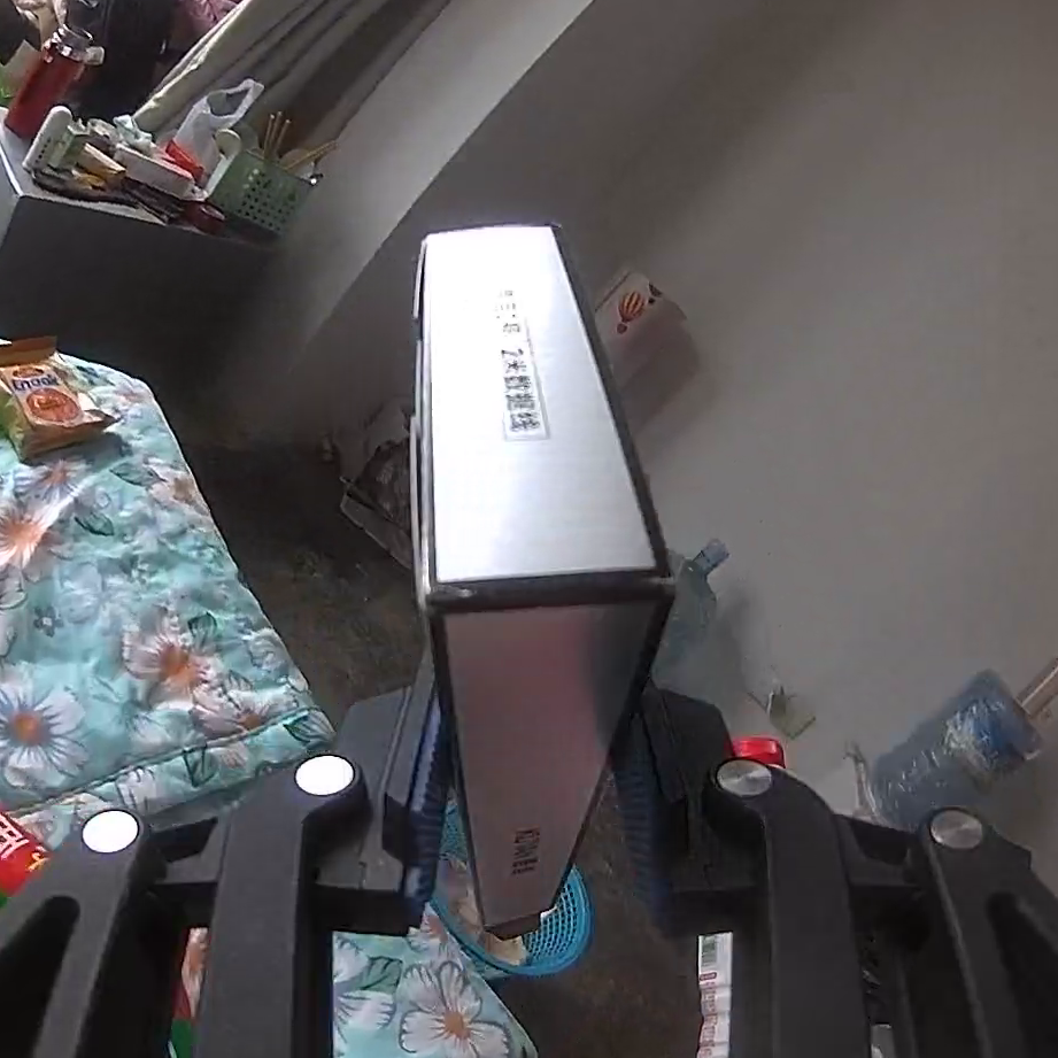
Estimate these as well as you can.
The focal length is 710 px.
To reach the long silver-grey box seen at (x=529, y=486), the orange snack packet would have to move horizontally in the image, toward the right.
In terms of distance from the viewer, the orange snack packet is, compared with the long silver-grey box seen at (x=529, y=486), farther.
